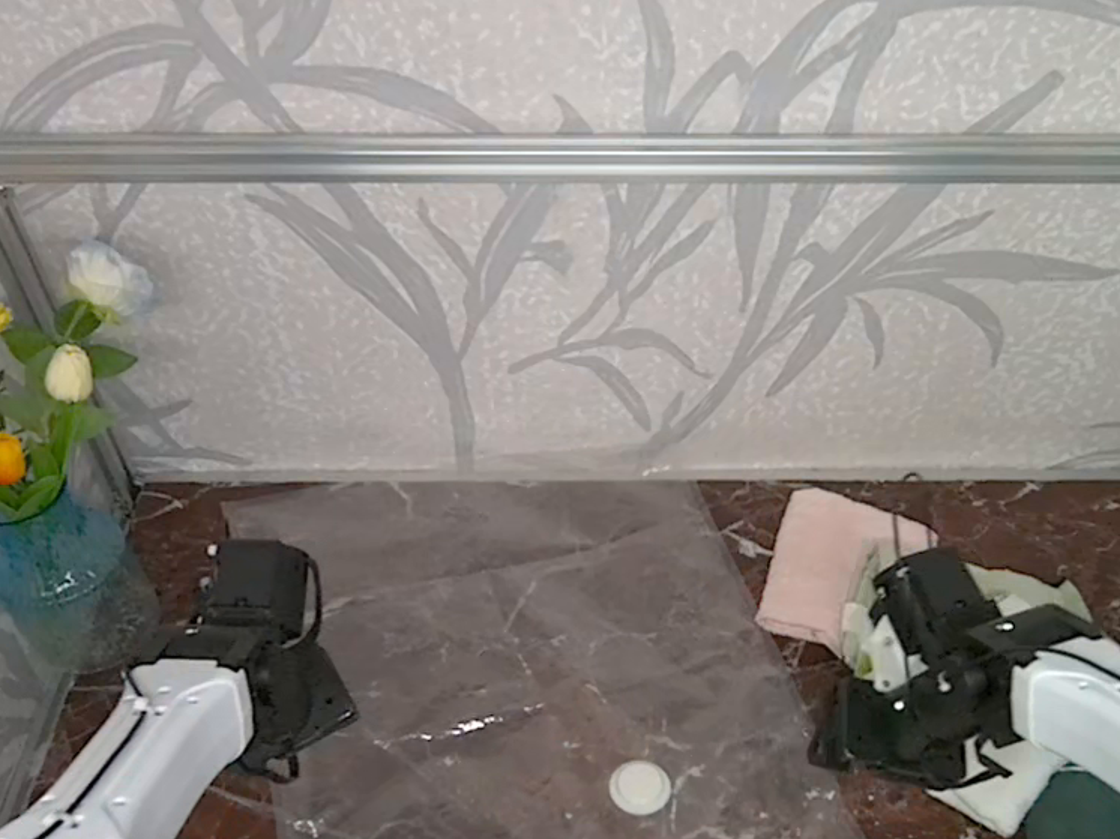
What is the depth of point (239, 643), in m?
0.655
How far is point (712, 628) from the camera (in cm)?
110.9
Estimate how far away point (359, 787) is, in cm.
99.6
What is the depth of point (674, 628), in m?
1.109
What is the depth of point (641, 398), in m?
1.199
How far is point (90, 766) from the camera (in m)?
0.537
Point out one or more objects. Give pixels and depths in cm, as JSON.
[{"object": "blue glass vase", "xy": [66, 577], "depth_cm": 98.9}, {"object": "orange white artificial flowers", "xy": [29, 387], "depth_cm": 92.9}, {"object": "white round bag valve", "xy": [640, 787], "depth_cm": 97.3}]
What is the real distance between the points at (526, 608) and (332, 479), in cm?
29.9
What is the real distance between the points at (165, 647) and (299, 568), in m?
0.134
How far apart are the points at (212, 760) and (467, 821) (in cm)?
40.0
